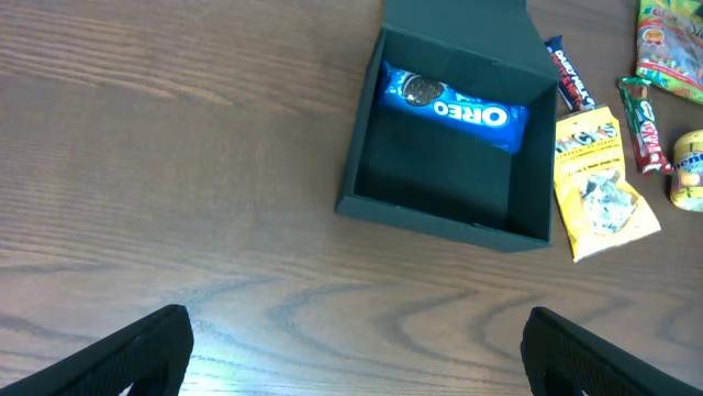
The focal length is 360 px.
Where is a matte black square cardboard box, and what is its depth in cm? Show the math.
Location: (433, 183)
Edge pixels: (362, 92), (553, 134)
Size in pixels = sqrt((553 - 362)^2 + (134 - 92)^2) = 196 px
Physical size ≈ 20.4 cm
Distance = focal length * physical size / size in pixels = 360 * 20.4 / 196 = 37.5 cm
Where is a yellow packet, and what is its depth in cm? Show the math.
Location: (609, 216)
Edge pixels: (570, 115), (618, 245)
Size in pixels = sqrt((618 - 570)^2 + (245 - 115)^2) = 139 px
Physical size ≈ 16.3 cm
Distance = focal length * physical size / size in pixels = 360 * 16.3 / 139 = 42.2 cm
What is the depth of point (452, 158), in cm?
41.8
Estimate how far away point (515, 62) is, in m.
0.368
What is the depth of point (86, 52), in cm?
37.7
